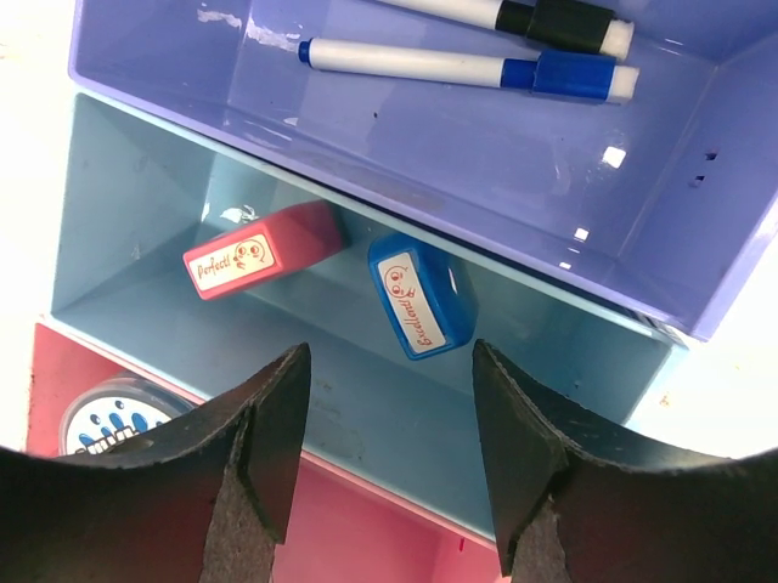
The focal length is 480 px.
side shift to align with the light-blue rectangular plastic bin near (146, 219) (metres; use signs: + is left): 0.089
the light-blue rectangular plastic bin near (146, 219) forward offset from fingertips along the gripper's pointing direction (metres): 0.050
the red rectangular stamp block near (261, 249) approach depth from the jaw tips (metres): 0.021
the red rectangular stamp block near (261, 249) lateral displacement from the jaws (metres; count left as positive): 0.039
